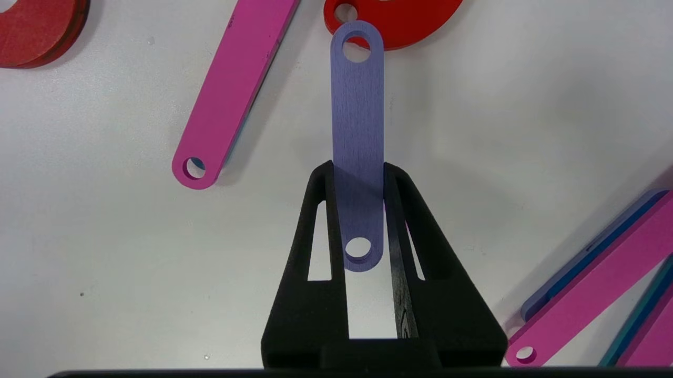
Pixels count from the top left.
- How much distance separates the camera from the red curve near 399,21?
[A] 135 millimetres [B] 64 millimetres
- A
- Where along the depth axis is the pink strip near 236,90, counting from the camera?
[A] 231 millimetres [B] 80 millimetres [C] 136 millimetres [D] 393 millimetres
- C
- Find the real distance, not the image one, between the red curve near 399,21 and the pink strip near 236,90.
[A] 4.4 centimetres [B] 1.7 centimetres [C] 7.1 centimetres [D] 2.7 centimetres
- C
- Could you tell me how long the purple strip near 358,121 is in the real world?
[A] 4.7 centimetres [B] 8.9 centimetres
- B
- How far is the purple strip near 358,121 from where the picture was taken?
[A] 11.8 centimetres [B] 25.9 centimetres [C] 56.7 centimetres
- A
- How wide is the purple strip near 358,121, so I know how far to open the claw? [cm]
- 1.8 centimetres
